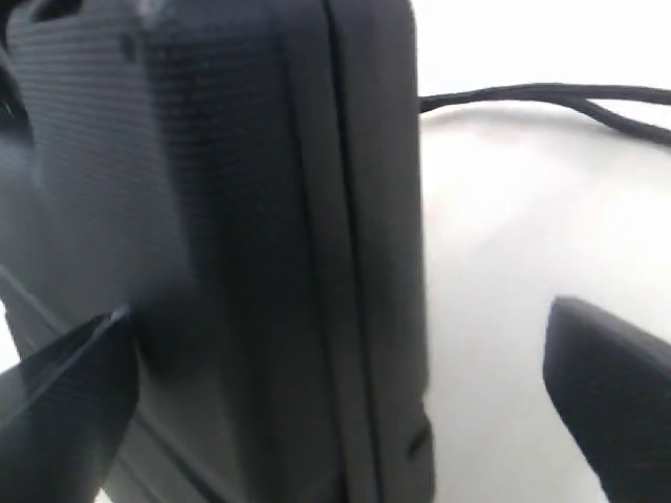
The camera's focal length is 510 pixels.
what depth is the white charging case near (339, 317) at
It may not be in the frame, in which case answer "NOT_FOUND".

NOT_FOUND

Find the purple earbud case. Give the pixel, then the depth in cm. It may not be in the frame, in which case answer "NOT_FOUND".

NOT_FOUND

